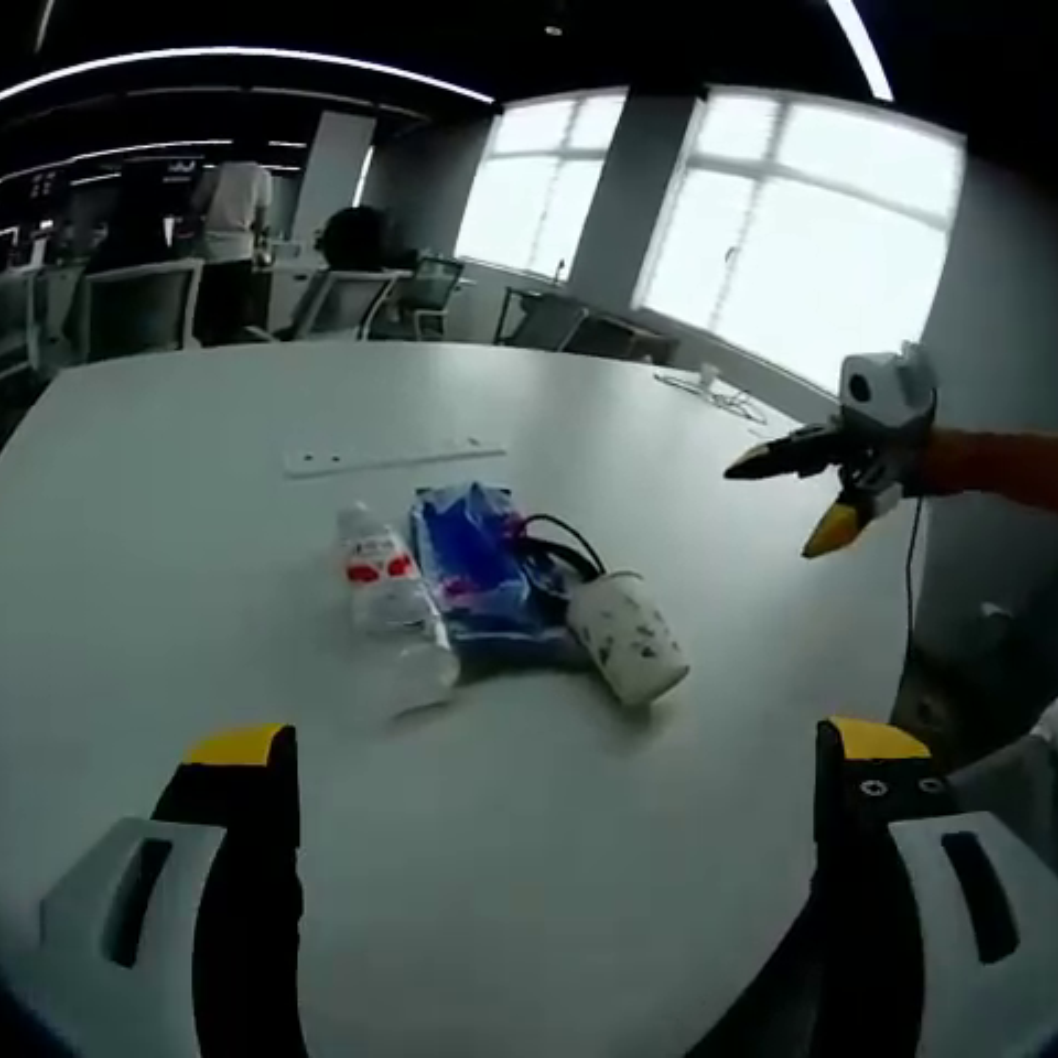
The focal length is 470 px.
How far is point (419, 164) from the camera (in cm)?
427.3
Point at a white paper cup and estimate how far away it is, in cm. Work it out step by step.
Position in the image: (620, 627)
Opposite edges: (595, 583), (656, 695)
Span in the image = √((656 − 595)² + (695 − 583)²) = 128 px
Real span ≈ 8.9 cm
Distance = focal length × real span ÷ span in the image = 470 × 8.9 ÷ 128 = 32.7 cm
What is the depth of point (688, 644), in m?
0.394
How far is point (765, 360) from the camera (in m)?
2.300
